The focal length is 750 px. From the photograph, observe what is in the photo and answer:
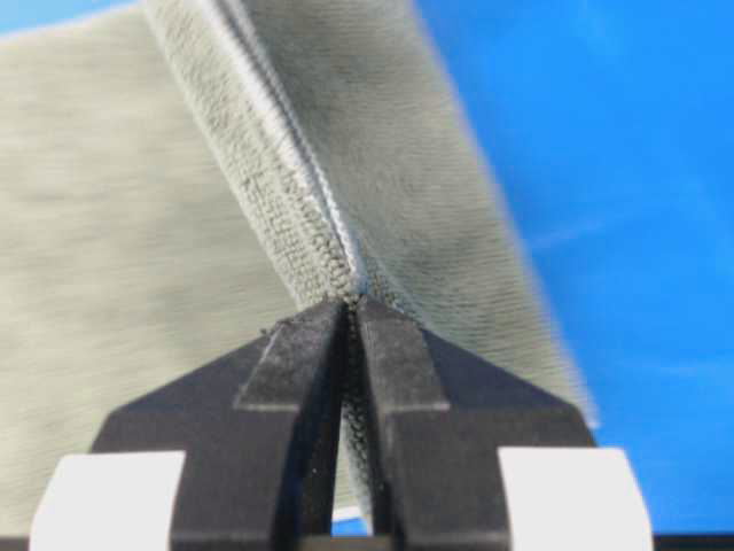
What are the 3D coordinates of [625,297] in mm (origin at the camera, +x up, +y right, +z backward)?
(-4, 97, -274)

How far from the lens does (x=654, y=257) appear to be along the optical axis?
277 millimetres

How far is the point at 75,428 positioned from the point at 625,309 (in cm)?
19.6

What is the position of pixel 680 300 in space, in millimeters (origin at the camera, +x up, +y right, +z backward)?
(-5, 117, -273)

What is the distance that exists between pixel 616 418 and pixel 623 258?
59 mm

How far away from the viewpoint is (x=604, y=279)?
0.905 ft

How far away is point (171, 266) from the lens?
0.843ft

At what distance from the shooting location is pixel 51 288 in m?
0.257

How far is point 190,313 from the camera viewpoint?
0.252 metres

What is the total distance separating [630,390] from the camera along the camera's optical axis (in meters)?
0.266

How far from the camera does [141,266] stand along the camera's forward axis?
10.14 inches

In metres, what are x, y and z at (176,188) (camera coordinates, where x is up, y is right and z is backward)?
(0.035, -0.066, -0.265)

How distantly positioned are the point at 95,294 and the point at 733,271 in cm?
22.9

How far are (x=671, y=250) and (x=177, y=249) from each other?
0.180 meters

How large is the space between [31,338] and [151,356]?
4.2 cm

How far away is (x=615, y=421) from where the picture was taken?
26.3 centimetres

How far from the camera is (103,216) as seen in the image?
0.862ft
